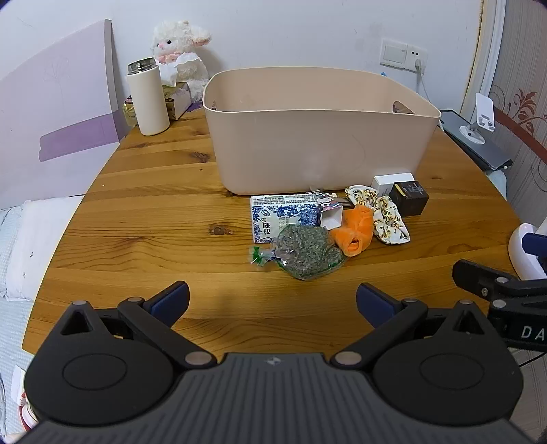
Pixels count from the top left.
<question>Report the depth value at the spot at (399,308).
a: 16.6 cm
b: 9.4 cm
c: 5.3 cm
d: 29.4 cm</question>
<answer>b</answer>
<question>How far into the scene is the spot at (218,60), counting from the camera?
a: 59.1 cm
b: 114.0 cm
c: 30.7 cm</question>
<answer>a</answer>
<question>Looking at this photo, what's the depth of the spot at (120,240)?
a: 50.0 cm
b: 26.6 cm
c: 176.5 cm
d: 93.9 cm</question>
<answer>b</answer>
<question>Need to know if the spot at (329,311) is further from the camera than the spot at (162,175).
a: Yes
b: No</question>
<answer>b</answer>
